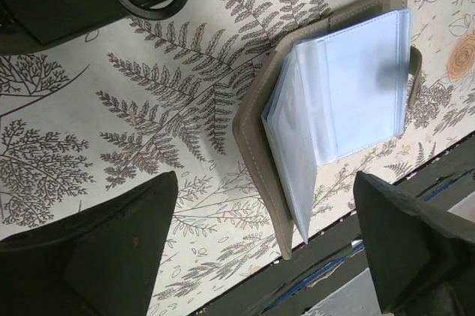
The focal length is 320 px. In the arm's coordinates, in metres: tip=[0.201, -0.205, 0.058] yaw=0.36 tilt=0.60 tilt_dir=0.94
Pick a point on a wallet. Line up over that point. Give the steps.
Wallet: pixel (369, 7)
Going straight down, the gripper lands at: (265, 179)
Error right in the image: about 0.092 m
Error up in the image: about 0.062 m
Image right, in the arm's axes = (cos(yaw), sin(yaw)) = (cos(0.36), sin(0.36)) = (0.936, 0.352)
Image up, in the arm's axes = (-sin(yaw), cos(yaw)) = (-0.352, 0.936)
Move = error right * image right + error up * image up = 0.092 * (0.936, 0.352) + 0.062 * (-0.352, 0.936) = (0.064, 0.090) m
Target = tip + move = (0.201, -0.205) + (0.064, 0.090) = (0.265, -0.115) m
Distance to move = sqrt(0.064^2 + 0.090^2) = 0.110 m
Lined up to begin with (within 0.02 m)? 0.110 >= 0.02, so no
